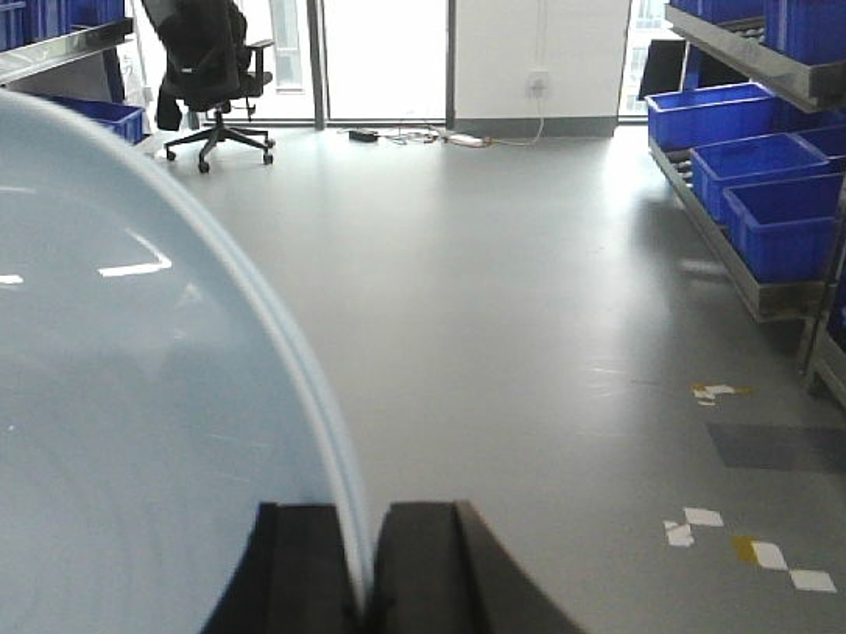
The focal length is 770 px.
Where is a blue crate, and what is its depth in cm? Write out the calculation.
Position in the image: (775, 156)
Opposite edges: (695, 192), (801, 140)
Apparent size = sqrt((801 - 695)^2 + (192 - 140)^2) = 118 px
Actual size: about 39.0 cm
Distance = focal length * actual size / apparent size = 770 * 39.0 / 118 = 254.5 cm
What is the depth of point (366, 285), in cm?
266.4
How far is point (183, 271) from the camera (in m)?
0.140
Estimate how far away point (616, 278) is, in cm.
263.8
